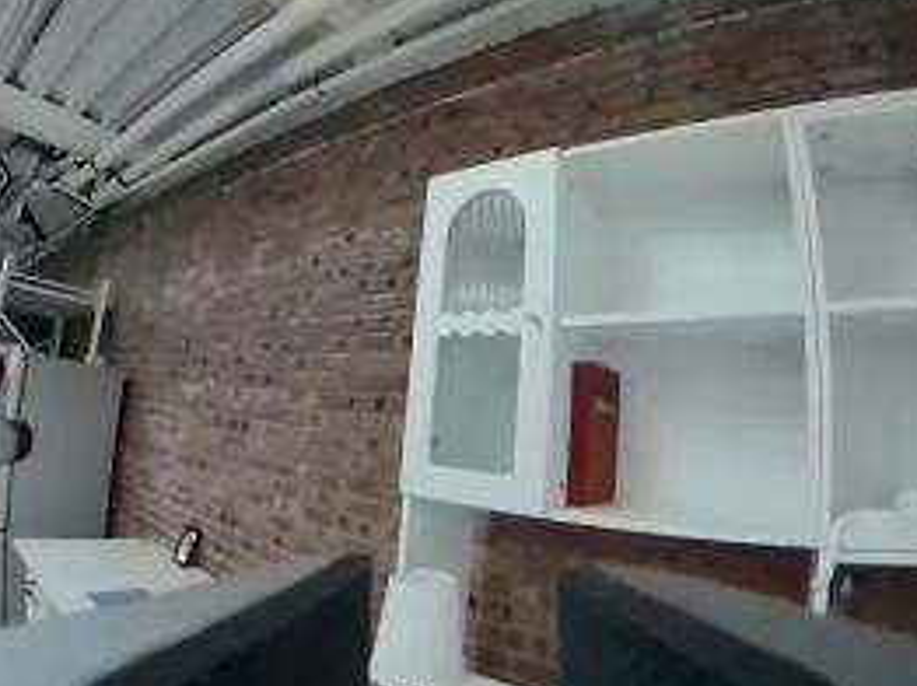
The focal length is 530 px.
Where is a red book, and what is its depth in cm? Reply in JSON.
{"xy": [593, 435], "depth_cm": 90.9}
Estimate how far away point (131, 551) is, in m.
1.84
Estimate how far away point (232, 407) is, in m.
1.87
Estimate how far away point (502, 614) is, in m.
1.13
